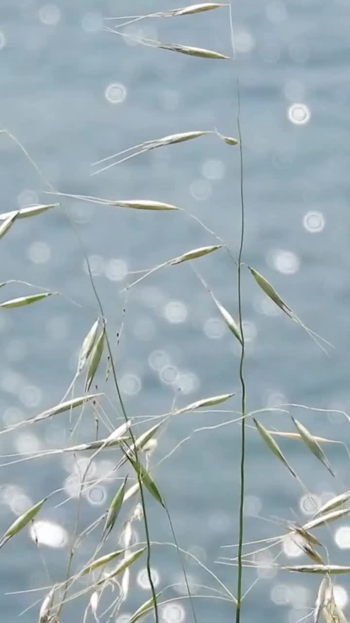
How much does the pale green seed husk at (114,509) measure along its longest side in cm? A rough figure will do. Reply in plain English.
Answer:
Around 2 centimetres, longest side.
